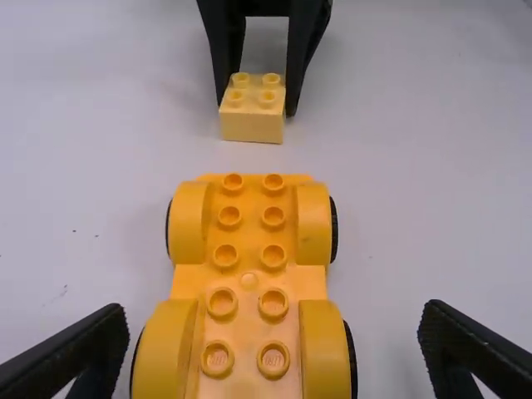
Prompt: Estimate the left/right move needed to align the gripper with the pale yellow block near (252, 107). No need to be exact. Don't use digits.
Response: left by one centimetre

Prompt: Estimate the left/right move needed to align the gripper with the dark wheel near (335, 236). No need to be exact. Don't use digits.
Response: right by two centimetres

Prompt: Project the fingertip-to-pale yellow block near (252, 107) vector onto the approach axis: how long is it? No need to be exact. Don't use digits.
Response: ten centimetres

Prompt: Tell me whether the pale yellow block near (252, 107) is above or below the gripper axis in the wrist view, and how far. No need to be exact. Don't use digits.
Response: up by four centimetres

